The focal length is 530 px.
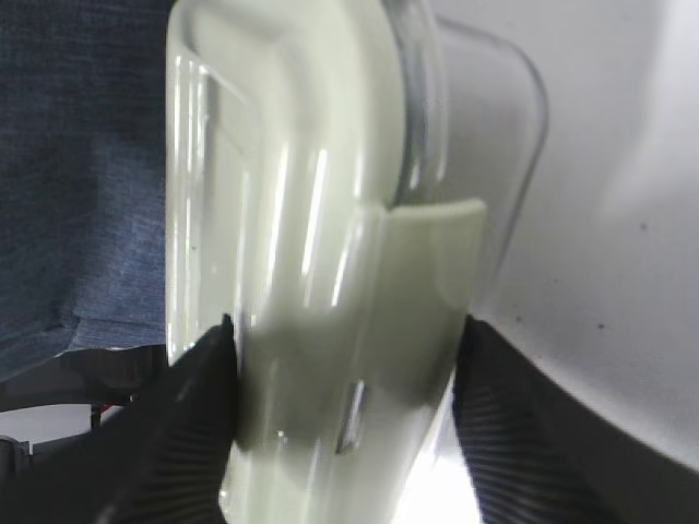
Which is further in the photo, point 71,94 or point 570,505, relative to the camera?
point 71,94

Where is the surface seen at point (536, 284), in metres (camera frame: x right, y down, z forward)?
(0.043, 0.010, 0.125)

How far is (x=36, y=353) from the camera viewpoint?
0.713ft

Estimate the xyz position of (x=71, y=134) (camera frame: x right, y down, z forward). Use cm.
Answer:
(-8.0, -3.1, 15.5)

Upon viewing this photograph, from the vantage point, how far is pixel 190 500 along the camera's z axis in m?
0.087

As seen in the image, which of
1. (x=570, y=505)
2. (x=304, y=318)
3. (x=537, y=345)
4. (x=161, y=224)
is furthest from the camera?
(x=161, y=224)

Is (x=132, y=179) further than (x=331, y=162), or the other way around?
(x=132, y=179)

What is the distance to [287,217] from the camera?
91 mm

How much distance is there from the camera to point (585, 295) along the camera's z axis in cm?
11.5

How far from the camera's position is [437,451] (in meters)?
0.167

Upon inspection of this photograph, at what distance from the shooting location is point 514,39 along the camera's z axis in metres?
0.121

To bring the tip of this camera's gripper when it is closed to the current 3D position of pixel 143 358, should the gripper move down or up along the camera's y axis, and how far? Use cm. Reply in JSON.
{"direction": "down", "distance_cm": 33.4}

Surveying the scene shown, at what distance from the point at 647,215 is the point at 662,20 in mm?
35

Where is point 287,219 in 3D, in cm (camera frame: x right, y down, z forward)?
(-1.1, -0.4, 9.1)

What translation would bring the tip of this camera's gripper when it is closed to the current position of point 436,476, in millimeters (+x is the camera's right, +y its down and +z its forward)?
(27, 48, 48)

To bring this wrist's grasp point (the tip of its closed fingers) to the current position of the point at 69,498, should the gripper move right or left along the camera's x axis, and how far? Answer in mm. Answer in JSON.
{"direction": "left", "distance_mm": 30}

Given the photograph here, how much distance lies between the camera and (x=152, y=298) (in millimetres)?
208

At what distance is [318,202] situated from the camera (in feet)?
0.287

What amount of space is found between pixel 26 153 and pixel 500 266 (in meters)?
0.134

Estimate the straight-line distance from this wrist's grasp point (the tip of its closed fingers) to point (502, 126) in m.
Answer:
0.063

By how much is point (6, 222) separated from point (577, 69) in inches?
6.23

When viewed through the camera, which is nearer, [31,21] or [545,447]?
[545,447]

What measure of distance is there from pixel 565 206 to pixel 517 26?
42 millimetres

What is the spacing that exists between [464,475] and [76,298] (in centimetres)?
15.0

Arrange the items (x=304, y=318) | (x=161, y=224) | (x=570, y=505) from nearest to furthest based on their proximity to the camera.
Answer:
1. (x=570, y=505)
2. (x=304, y=318)
3. (x=161, y=224)

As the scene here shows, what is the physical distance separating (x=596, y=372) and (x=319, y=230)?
0.069m

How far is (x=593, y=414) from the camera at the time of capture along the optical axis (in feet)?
0.267
